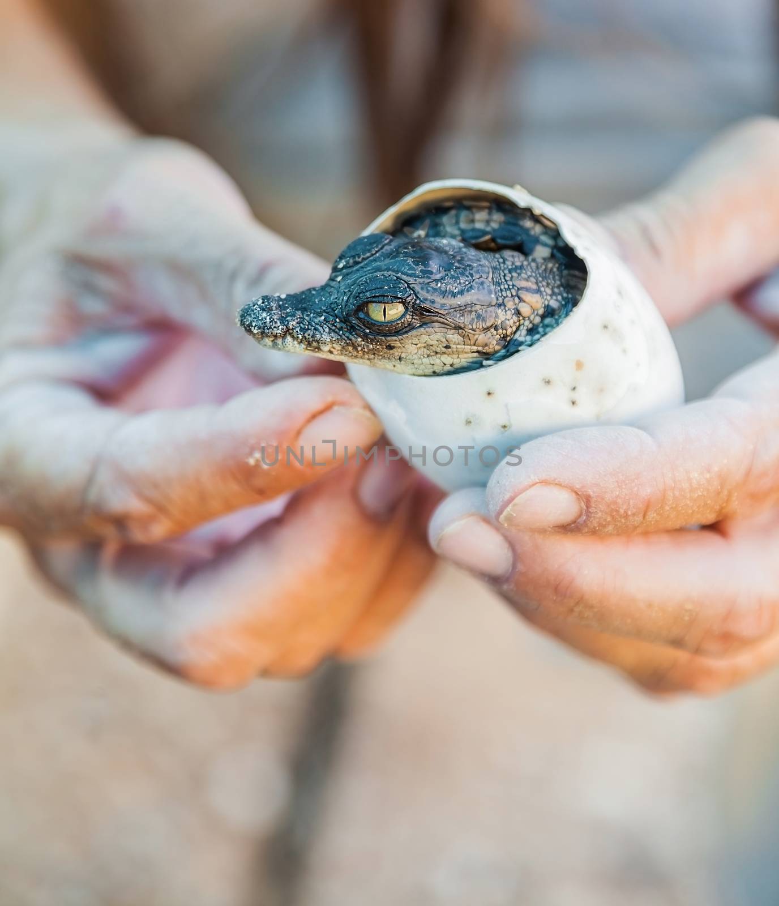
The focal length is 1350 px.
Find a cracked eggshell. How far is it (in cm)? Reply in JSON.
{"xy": [535, 378], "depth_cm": 21.4}
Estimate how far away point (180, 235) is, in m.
0.262
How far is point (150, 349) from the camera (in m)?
0.292
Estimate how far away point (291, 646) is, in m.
0.279
